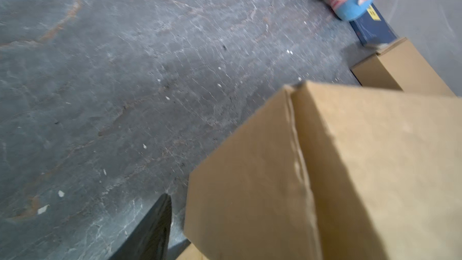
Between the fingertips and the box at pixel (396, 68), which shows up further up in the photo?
The box at pixel (396, 68)
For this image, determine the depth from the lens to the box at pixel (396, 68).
320 mm
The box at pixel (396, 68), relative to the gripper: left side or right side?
Right
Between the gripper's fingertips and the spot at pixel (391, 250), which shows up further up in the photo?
The gripper's fingertips
